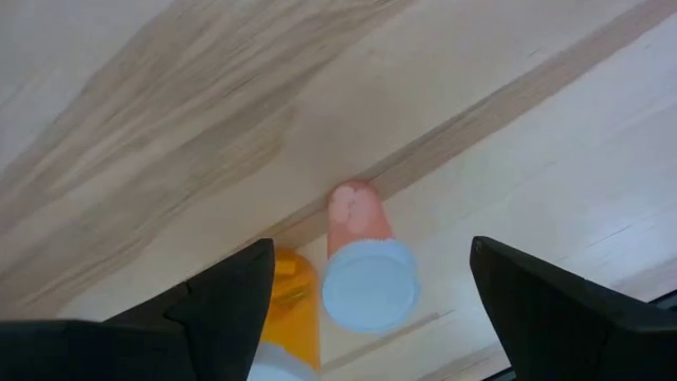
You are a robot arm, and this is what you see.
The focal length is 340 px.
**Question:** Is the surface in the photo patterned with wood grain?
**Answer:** Yes, it has wood grain.

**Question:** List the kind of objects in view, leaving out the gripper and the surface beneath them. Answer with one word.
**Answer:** Bottles

**Question:** Say how far the orange bottle at pixel (x=291, y=307) is from the pink bottle at pixel (x=360, y=264). I need it in cm.
**Answer:** 5.5 centimetres

**Question:** Report the depth value at the orange bottle at pixel (x=291, y=307). I need it in cm.
**Answer:** 13.3 centimetres

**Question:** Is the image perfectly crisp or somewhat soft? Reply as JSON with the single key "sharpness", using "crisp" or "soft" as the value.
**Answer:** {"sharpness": "soft"}

**Question:** Estimate, in the real 3D scene, the distance from pixel (x=92, y=143) to pixel (x=297, y=341). I need it in cm.
**Answer:** 11.1 centimetres

**Question:** Depth-wise, which is further back, pixel (x=54, y=291) or pixel (x=92, y=143)?
**Answer:** pixel (x=54, y=291)

